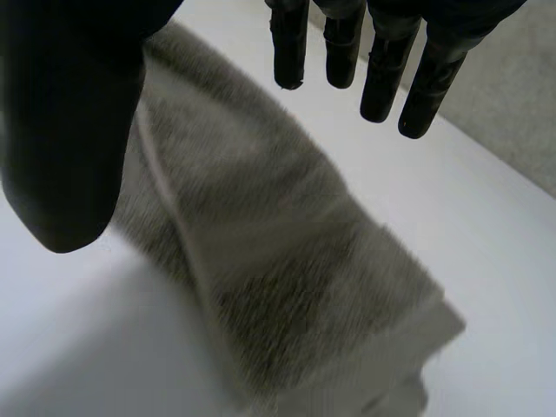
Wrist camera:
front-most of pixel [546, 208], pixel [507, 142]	Pixel [546, 208].
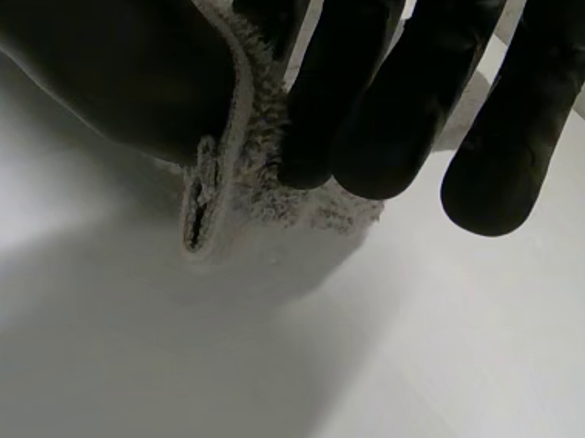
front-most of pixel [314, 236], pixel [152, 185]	Pixel [152, 185].
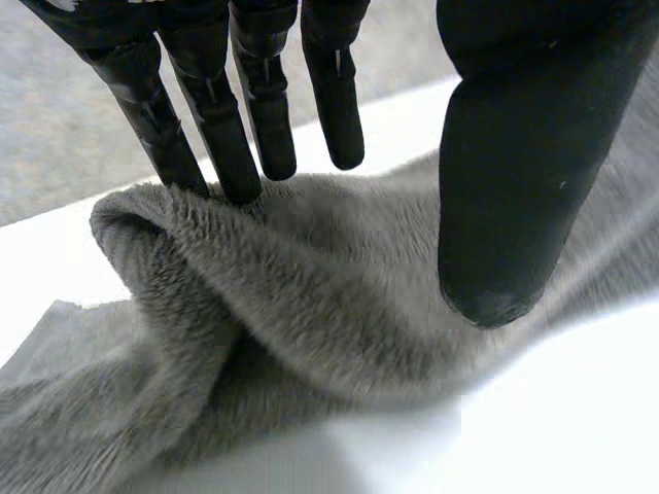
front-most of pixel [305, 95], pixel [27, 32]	Pixel [27, 32].
